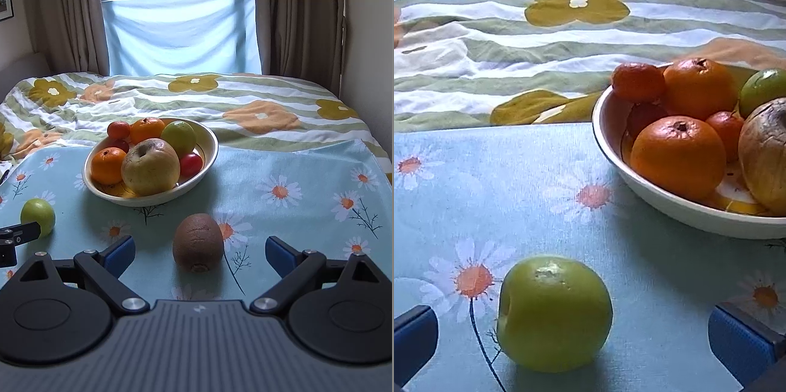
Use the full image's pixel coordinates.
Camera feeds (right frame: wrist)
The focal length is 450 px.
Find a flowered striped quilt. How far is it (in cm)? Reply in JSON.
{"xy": [401, 62], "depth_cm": 91.2}
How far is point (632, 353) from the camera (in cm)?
20.8
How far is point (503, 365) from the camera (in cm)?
20.6
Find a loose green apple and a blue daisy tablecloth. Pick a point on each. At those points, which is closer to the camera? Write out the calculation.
Loose green apple: pixel (554, 312), depth ≈ 18.0 cm
Blue daisy tablecloth: pixel (437, 200), depth ≈ 29.7 cm
Depths: 18.0 < 29.7
Closer to the camera: loose green apple
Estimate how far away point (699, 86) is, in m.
0.308
